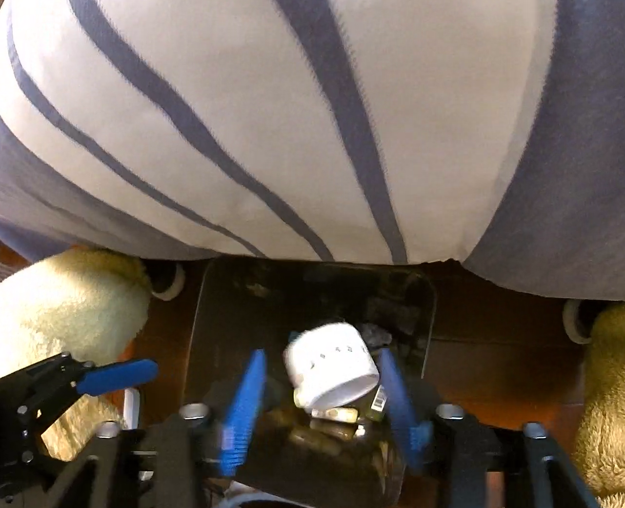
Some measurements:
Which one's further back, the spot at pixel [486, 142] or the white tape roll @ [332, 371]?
The white tape roll @ [332, 371]
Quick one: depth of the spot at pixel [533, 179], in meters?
0.07 meters
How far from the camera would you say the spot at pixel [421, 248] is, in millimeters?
161 millimeters
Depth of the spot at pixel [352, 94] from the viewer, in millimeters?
65 millimeters
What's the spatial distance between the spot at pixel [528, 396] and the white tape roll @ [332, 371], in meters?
0.42 meters
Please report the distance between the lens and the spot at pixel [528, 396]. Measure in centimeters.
32 centimeters
